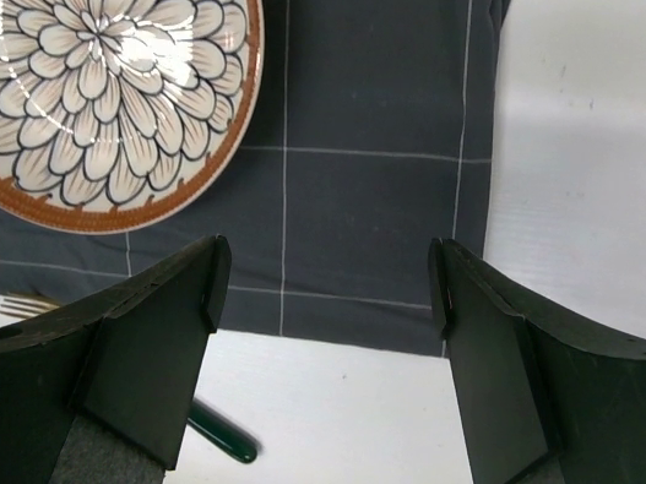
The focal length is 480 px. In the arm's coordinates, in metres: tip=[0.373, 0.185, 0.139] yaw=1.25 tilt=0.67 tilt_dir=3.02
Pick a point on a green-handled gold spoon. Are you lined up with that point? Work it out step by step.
Green-handled gold spoon: pixel (205, 420)
Where the gripper would land, going straight down: (370, 176)
Gap right in the image ≈ -0.108 m
Gap up in the image ≈ -0.169 m
Image right, in the arm's axes = (cos(yaw), sin(yaw)) = (cos(1.25), sin(1.25)) = (0.315, 0.949)
Image up, in the arm's axes = (-sin(yaw), cos(yaw)) = (-0.949, 0.315)
Move = gap right · image right + gap up · image up = -0.108 · (0.315, 0.949) + (-0.169) · (-0.949, 0.315) = (0.126, -0.156) m
Goal = tip + move = (0.373, 0.185) + (0.126, -0.156) = (0.499, 0.029) m
Length of the move = √(0.126² + (-0.156)²) = 0.201 m
Lined up (within 0.02 m)? 0.201 ≥ 0.02, so no
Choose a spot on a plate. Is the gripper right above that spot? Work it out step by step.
Plate: pixel (104, 22)
Where the gripper would land, going straight down: (370, 176)
Gap right in the image ≈ -0.142 m
Gap up in the image ≈ 0.082 m
Image right, in the arm's axes = (cos(yaw), sin(yaw)) = (cos(1.25), sin(1.25)) = (0.315, 0.949)
Image up, in the arm's axes = (-sin(yaw), cos(yaw)) = (-0.949, 0.315)
Move = gap right · image right + gap up · image up = -0.142 · (0.315, 0.949) + 0.082 · (-0.949, 0.315) = (-0.123, -0.109) m
Goal = tip + move = (0.373, 0.185) + (-0.123, -0.109) = (0.250, 0.076) m
Length of the move = √((-0.123)² + (-0.109)²) = 0.164 m
Lined up (within 0.02 m)? 0.164 ≥ 0.02, so no
